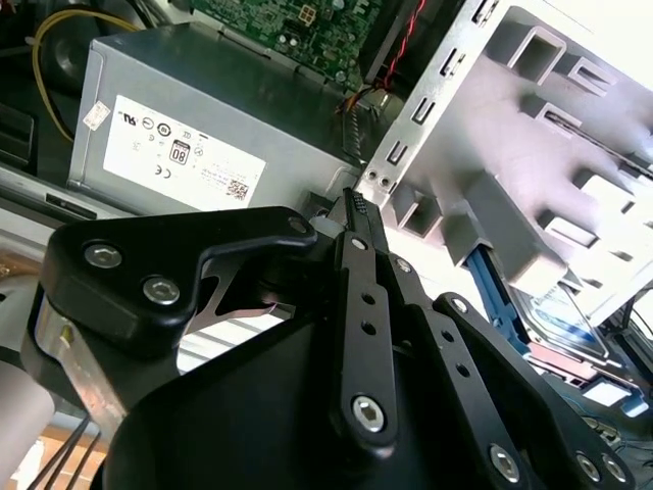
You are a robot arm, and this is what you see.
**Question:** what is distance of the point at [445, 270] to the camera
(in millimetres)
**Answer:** 429 mm

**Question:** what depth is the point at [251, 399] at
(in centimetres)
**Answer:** 6.5 cm

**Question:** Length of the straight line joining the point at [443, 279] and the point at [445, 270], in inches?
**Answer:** 0.5 in

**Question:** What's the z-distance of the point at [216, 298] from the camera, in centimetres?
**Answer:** 9.7 cm

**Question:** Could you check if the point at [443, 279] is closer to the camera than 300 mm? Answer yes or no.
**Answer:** no

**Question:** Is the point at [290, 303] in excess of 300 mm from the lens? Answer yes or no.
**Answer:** no

